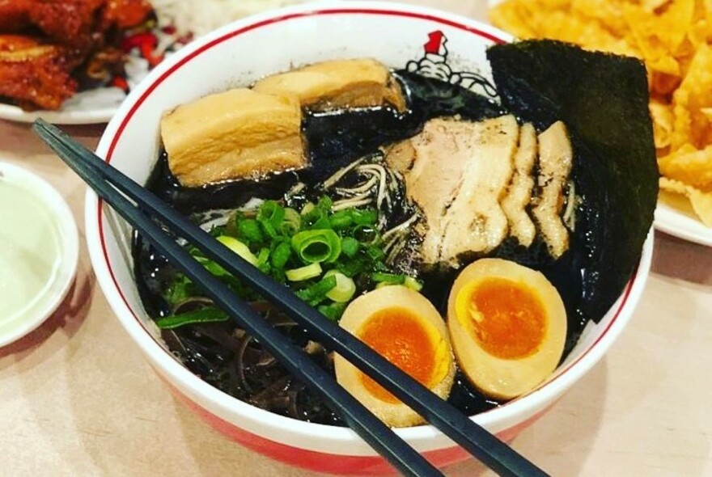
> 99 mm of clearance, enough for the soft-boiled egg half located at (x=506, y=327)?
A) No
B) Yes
B) Yes
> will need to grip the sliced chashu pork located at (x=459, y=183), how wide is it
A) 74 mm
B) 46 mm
B) 46 mm
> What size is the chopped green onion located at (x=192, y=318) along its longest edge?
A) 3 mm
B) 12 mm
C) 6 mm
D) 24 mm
D) 24 mm
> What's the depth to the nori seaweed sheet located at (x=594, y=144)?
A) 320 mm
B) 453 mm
B) 453 mm
